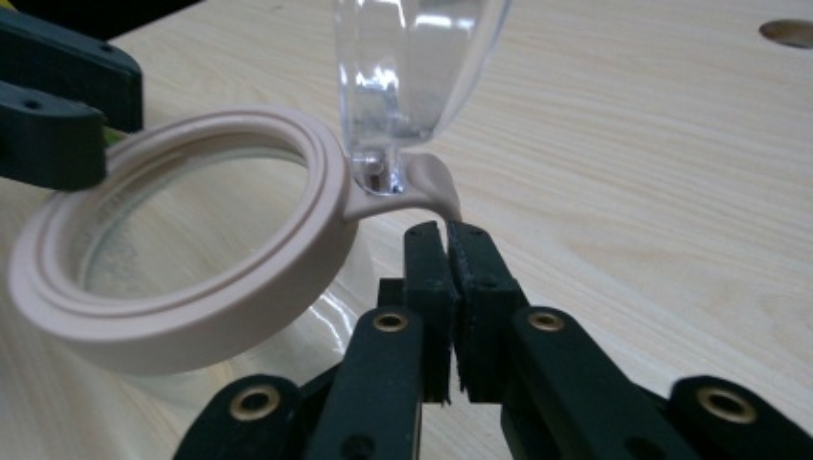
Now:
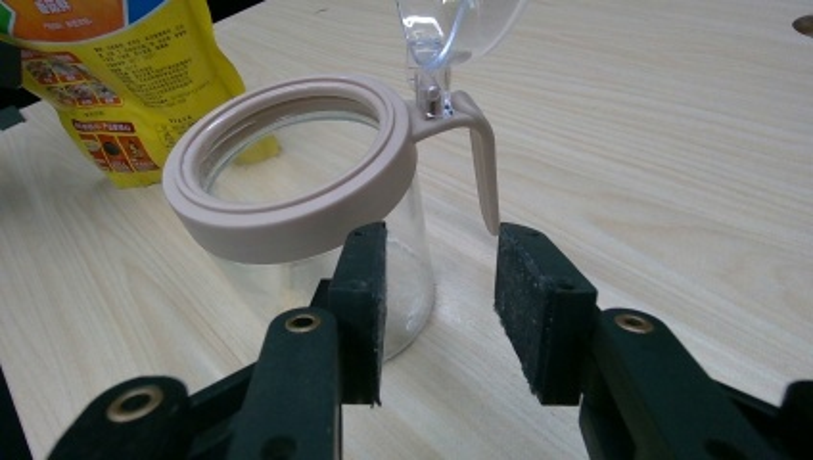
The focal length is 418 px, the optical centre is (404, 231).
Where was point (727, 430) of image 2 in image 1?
on the gripper
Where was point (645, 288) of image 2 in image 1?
[626, 326]
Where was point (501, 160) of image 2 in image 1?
[468, 176]
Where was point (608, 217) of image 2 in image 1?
[584, 242]
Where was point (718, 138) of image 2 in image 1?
[696, 148]
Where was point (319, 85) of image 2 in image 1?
[242, 118]
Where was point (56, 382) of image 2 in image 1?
out of view
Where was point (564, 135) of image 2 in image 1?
[535, 146]
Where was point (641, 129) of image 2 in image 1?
[616, 138]
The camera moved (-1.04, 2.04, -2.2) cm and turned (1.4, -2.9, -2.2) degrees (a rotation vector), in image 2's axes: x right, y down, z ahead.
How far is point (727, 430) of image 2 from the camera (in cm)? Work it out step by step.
Match in image 1: it moves with the camera, so can't triangulate
Depth ≈ 4.9 cm
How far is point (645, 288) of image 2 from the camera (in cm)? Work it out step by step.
Match in image 1: (626, 326)
Lens distortion: small
Without the rotation = (626, 326) rotated by (-1.4, 2.9, 2.2) degrees = (651, 349)
Disparity in y = 349 - 288 = 61 px
Pixels from centre = 349 - 231 = 118 px
Depth = (focal length · move down - pixels from centre · move ahead) / disparity = (418 · 2.04 - 118 · (-2.2)) / 61 = (852.72 - (-259.6)) / 61 = 1112.32 / 61 = 18.2 cm
